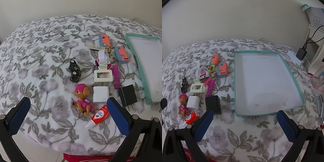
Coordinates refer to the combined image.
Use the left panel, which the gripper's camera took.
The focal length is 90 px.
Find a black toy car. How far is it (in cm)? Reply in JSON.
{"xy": [75, 70], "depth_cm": 26.1}
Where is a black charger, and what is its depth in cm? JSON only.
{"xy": [127, 96], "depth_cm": 18.7}
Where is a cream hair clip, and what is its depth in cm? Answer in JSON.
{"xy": [103, 74], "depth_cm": 24.3}
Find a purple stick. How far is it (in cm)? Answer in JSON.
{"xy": [116, 77], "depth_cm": 24.3}
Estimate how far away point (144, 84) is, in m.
0.201
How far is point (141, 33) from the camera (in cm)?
33.0
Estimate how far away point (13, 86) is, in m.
0.315
